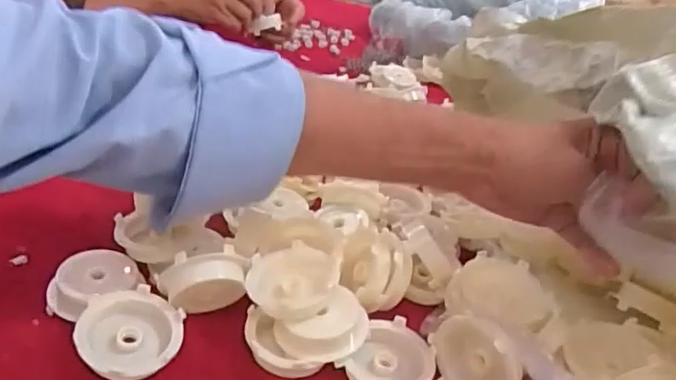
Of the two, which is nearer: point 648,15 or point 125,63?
point 125,63

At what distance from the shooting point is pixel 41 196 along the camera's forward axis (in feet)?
1.509

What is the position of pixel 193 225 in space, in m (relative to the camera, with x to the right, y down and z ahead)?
(-0.105, 0.025, 0.430)

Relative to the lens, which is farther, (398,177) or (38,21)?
(398,177)

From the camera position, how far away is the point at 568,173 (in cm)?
36.0

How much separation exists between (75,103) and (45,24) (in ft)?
0.134

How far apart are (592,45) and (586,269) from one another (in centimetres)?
17.8

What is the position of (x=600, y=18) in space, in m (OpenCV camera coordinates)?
(0.177, -0.116, 0.399)

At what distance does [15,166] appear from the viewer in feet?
0.973

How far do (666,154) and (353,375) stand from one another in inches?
8.21

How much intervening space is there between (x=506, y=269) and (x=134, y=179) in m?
0.254

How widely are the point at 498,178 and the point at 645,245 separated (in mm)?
91

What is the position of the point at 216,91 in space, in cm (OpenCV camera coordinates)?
(-6.8, -5.5, 33.0)

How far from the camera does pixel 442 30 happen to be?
882 millimetres

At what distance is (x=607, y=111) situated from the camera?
348mm

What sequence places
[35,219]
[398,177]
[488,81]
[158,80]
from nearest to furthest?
[158,80]
[398,177]
[35,219]
[488,81]

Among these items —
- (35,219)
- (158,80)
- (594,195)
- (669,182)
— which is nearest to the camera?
(669,182)

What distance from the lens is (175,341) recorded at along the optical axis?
1.161 feet

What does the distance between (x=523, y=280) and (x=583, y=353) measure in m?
0.059

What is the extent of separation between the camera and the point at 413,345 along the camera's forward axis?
1.266ft

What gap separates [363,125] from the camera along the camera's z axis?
379 mm

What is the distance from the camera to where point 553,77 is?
436 millimetres

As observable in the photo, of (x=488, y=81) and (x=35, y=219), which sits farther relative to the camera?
(x=488, y=81)
